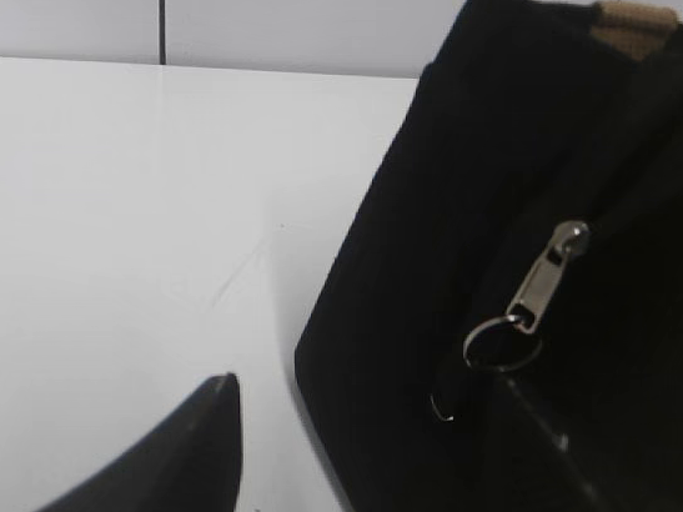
[request] Looking at this photo, would you say pixel (65, 289) is nearer to the camera than pixel (294, 131)? Answer yes or no.
[reply] Yes
[request] What's the camera depth reading for pixel (257, 247)? Reply in plain English.
[reply] From the viewpoint of this photo, pixel (257, 247) is 34.6 cm away.
[request] Is pixel (75, 458) at a shallower depth than pixel (86, 261)? Answer yes or no.
[reply] Yes
[request] Judging from the image, how far is pixel (290, 20) from pixel (177, 78)? Reply in plain English.
[reply] A straight line from pixel (290, 20) to pixel (177, 78) would be 10.2 cm long.
[request] Can you tell how far pixel (290, 20) is from the camera? Reply in plain English.
[reply] Measured from the camera, pixel (290, 20) is 49.5 cm away.
